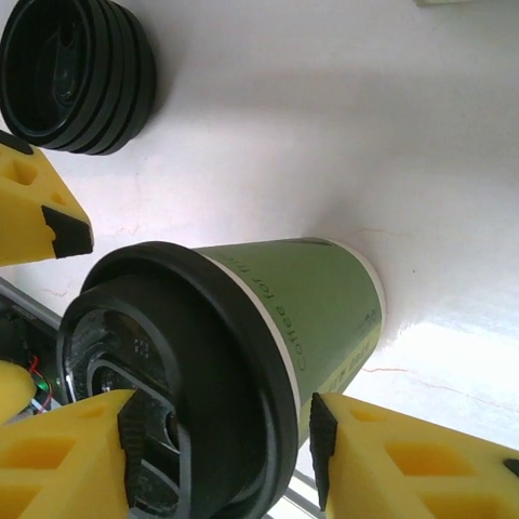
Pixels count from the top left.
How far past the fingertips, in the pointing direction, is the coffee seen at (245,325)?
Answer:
1.6 centimeters
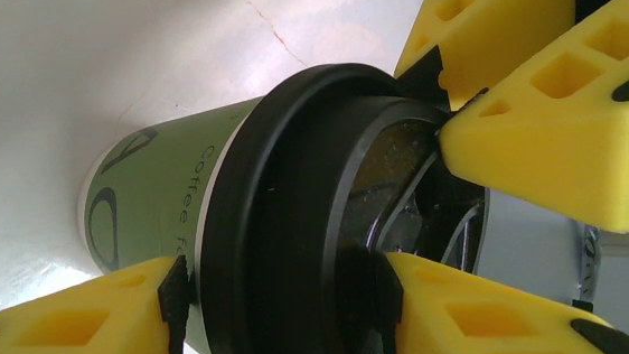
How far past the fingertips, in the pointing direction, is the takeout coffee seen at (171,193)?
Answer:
2.4 centimeters
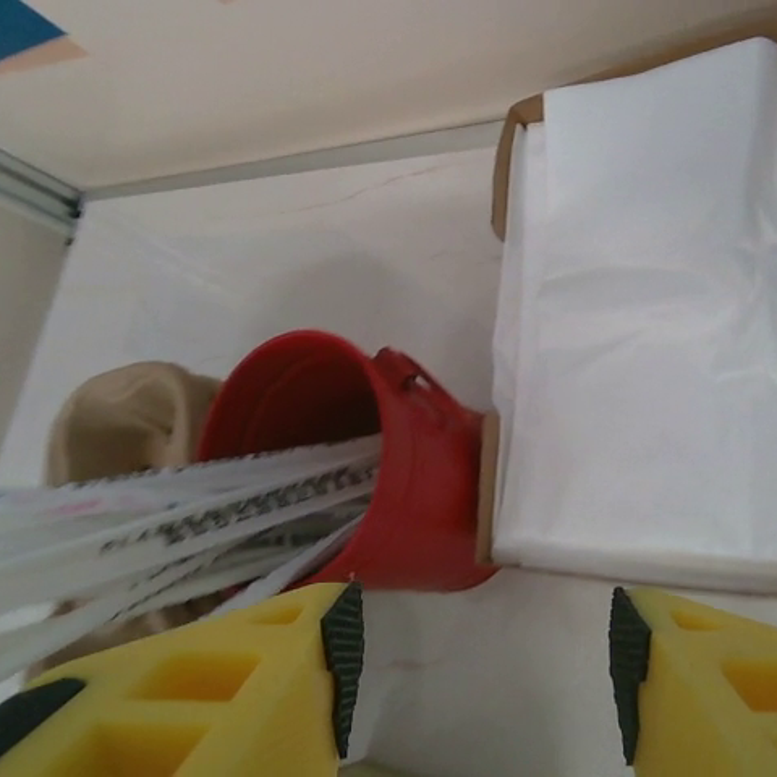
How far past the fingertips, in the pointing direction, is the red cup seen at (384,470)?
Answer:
9.9 centimeters
